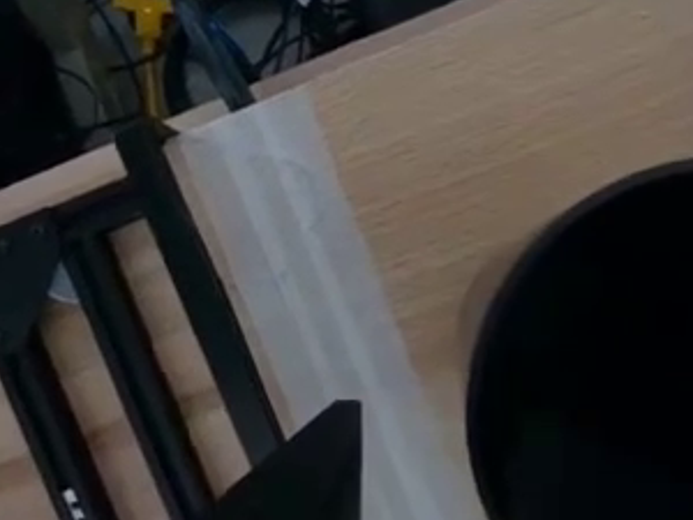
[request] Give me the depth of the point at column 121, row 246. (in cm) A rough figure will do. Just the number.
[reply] 40
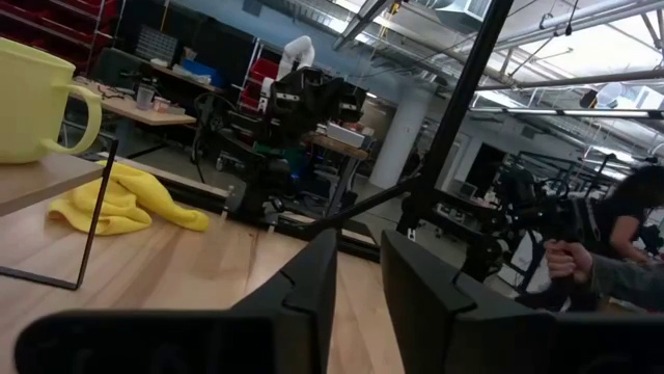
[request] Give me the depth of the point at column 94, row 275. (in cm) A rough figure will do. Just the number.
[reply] 41
